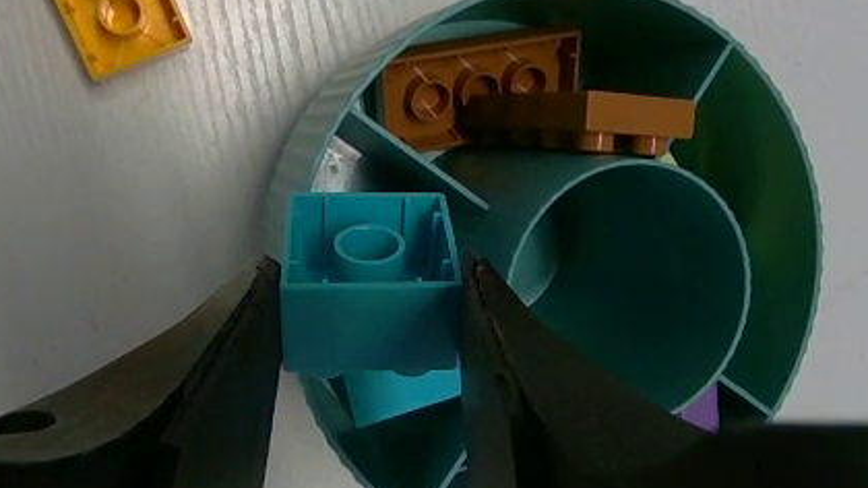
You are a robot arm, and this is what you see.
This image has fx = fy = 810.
(1) Sweeping sideways from the photo's centre, which direction gets you to the round teal plastic divided bowl at pixel [674, 273] before you hit the edge, right or left?
Solution: right
(2) If a marble started at the round teal plastic divided bowl at pixel [674, 273] and rolled straight toward the left edge of the photo, would it cross the photo's centre line?
Solution: yes
